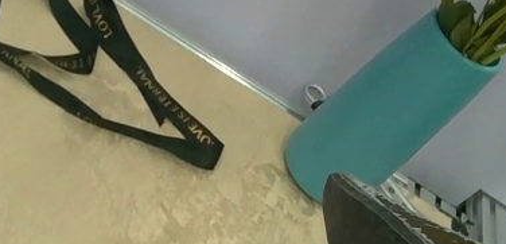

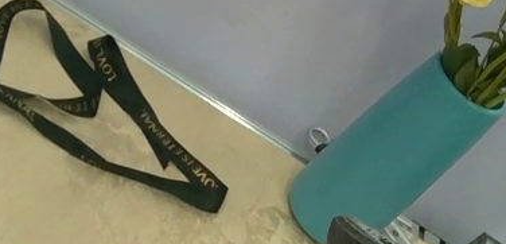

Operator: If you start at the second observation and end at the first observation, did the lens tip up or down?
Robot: down
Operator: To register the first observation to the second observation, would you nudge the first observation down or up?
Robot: down
